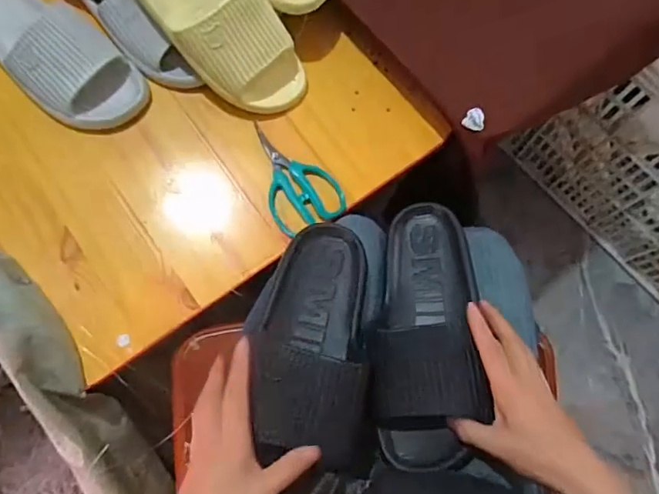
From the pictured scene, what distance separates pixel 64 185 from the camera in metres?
0.60

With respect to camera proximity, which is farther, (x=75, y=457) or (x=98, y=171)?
(x=98, y=171)

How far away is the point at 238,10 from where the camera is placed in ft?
1.86

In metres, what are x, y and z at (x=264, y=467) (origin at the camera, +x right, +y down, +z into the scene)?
(-0.051, 0.170, 0.381)

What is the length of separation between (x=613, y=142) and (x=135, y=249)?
85.8cm

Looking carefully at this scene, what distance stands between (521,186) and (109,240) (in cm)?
89.5

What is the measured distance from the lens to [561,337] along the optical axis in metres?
1.07

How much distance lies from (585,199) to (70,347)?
104.3 centimetres

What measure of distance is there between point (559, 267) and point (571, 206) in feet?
0.46

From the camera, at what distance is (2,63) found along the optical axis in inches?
23.82

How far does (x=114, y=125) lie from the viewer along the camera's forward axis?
0.62 metres

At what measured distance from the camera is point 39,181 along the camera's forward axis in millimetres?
597

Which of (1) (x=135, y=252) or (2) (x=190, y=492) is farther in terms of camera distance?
(1) (x=135, y=252)

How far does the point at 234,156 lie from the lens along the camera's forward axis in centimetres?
61.5

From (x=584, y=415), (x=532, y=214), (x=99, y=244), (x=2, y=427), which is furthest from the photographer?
(x=532, y=214)

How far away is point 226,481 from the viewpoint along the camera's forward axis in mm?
368

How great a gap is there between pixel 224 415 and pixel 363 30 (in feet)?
1.63

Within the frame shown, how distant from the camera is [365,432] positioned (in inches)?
18.09

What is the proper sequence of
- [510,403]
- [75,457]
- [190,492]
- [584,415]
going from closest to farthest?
1. [190,492]
2. [510,403]
3. [75,457]
4. [584,415]

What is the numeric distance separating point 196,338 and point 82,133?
0.948 feet

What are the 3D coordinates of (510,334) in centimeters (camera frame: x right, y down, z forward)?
(16.4, 8.1, 46.9)

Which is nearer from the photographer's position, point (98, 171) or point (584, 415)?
point (98, 171)

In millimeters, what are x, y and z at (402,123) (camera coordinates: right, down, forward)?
(90, -153, 644)
